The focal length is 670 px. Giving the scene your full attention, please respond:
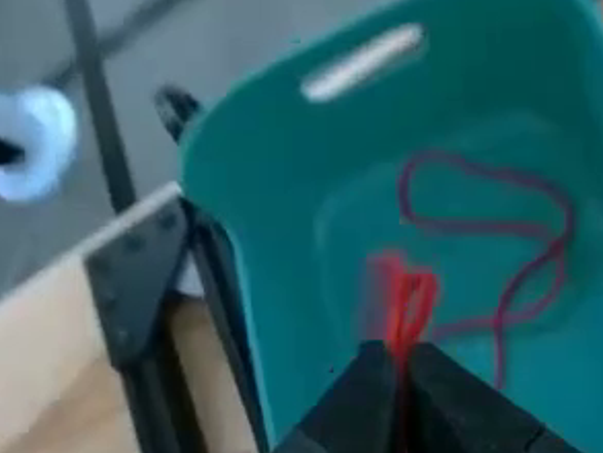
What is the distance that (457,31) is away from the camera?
220 millimetres

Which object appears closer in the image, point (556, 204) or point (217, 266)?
point (556, 204)

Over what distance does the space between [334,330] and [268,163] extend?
0.237 feet

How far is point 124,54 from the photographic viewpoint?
5.258 feet

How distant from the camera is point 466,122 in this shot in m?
0.260

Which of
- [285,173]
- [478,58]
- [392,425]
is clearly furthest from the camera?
[285,173]

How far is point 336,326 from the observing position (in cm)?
27.1

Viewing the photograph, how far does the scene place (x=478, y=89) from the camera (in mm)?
246

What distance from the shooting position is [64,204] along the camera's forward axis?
1.563 metres

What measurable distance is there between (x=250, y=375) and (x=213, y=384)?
0.033 m

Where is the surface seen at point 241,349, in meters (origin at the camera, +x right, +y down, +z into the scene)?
(-0.024, 0.050, 0.274)

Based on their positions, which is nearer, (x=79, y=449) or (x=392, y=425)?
(x=392, y=425)

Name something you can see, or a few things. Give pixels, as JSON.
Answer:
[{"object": "red rubber band", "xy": [400, 307]}]

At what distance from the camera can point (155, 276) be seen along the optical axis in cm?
29.8

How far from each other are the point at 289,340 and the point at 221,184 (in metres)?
0.063

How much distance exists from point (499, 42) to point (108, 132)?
4.711ft

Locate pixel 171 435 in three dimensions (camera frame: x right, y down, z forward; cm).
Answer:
(-5.4, 8.8, 27.9)

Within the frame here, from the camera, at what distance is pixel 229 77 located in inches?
56.21
